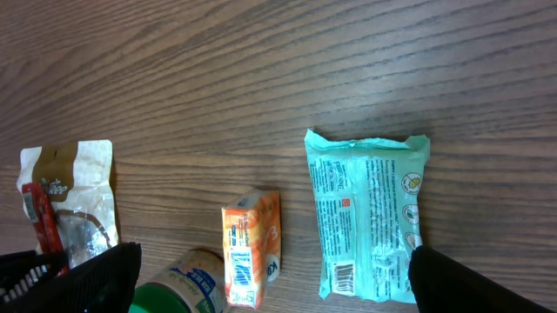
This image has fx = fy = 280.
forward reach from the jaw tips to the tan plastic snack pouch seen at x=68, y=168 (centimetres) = 19
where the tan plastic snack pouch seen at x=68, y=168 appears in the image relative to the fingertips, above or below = above
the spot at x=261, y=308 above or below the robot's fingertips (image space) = below
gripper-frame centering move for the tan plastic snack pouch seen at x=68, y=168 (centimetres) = left: 22 and down: 6
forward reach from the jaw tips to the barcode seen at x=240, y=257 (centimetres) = 7
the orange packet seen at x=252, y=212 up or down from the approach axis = down
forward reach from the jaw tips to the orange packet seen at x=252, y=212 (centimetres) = 8
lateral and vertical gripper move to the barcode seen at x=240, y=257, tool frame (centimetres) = left: 2 and down: 7
